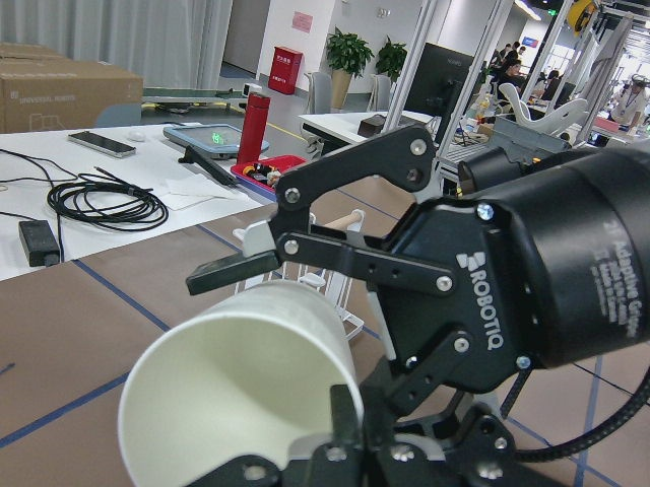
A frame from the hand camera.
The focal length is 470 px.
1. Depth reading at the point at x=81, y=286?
In this image, the depth of the point at x=81, y=286 is roughly 64.5 centimeters.
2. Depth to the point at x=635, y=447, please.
Relative to the camera, the point at x=635, y=447 sits at a depth of 66.3 centimeters.
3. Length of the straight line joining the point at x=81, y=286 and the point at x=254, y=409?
A straight line from the point at x=81, y=286 to the point at x=254, y=409 would be 53.4 centimeters long.
